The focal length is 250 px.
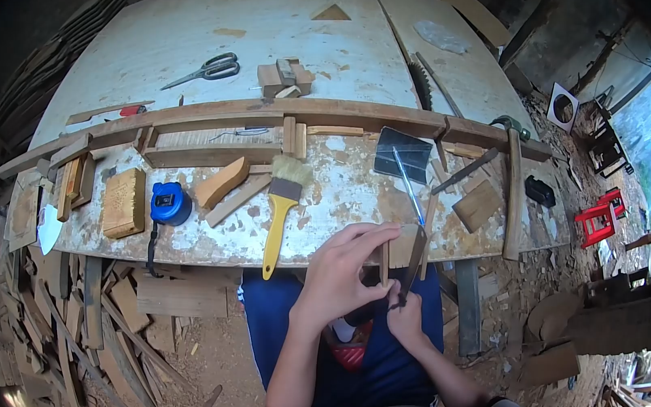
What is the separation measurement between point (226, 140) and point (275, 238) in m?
0.178

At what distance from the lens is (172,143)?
1.163 ft

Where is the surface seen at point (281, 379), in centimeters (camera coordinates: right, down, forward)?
(-7.1, 27.1, 31.2)

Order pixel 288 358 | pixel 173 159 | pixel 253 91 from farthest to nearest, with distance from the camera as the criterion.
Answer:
pixel 253 91, pixel 173 159, pixel 288 358

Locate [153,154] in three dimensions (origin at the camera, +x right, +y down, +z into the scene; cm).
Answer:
(-27.6, -8.2, 32.5)

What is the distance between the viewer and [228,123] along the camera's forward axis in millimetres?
369

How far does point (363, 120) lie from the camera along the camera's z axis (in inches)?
16.07

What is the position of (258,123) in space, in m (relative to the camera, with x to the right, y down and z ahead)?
(-0.108, -0.130, 0.379)

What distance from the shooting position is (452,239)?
1.231 feet

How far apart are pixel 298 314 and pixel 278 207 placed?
14.7cm

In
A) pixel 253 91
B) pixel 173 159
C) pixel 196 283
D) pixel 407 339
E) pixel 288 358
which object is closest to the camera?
pixel 288 358

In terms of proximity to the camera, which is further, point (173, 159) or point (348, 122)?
point (348, 122)

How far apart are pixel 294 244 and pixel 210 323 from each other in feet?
2.926

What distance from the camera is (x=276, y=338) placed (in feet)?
1.324

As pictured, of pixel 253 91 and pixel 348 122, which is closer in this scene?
pixel 348 122

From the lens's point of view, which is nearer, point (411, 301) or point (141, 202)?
point (141, 202)

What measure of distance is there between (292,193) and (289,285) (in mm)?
164

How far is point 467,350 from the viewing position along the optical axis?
0.396 metres

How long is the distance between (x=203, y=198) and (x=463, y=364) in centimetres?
141.8

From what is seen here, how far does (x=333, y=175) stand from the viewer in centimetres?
39.3

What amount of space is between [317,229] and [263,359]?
0.298 metres

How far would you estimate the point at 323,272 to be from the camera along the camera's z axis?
0.952 feet

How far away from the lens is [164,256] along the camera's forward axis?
1.028 feet
